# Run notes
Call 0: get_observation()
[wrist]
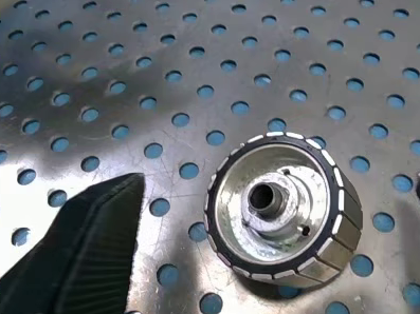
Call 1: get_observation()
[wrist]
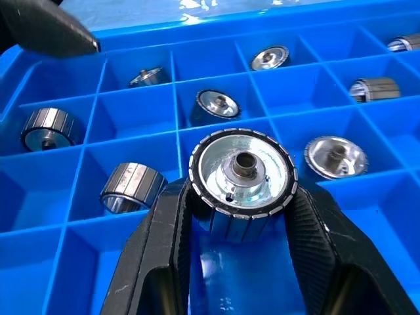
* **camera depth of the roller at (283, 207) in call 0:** 4 inches
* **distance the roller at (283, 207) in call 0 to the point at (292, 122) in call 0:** 2 inches
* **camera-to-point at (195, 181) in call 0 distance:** 5 inches
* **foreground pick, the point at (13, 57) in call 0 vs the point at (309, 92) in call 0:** the point at (309, 92) in call 0
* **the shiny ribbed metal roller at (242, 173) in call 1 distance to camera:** 3 inches
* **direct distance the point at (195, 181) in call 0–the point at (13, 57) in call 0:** 4 inches
